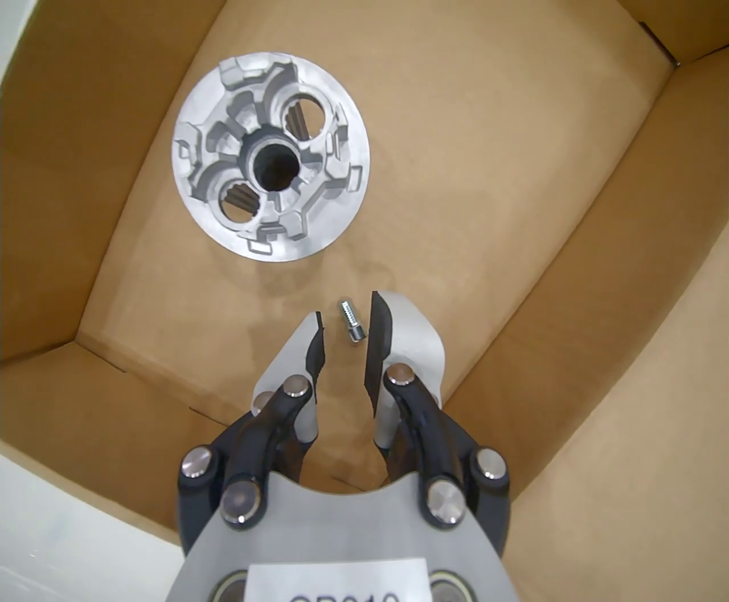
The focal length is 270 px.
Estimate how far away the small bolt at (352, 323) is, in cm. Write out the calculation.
True size ≈ 2.3 cm
Opposite edges: (342, 300), (360, 341)
Size in pixels = √((360 - 342)² + (341 - 300)²) = 45 px
Distance = focal length × true size / size in pixels = 270 × 2.3 / 45 = 13.8 cm
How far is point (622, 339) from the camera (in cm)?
9.5
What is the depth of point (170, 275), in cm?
13.7
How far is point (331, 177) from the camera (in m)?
0.079
